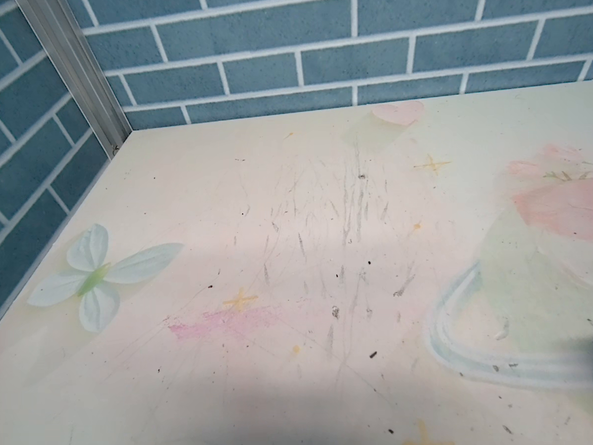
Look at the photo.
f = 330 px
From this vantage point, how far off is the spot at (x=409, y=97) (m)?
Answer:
0.431 metres
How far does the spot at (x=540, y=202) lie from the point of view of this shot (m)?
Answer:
0.251 metres
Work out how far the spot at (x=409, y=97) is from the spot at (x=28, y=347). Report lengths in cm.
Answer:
44.5 centimetres
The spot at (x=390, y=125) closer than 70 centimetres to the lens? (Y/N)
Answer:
Y
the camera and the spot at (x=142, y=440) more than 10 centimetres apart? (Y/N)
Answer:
Y
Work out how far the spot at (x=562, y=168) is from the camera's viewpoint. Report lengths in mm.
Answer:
274 millimetres
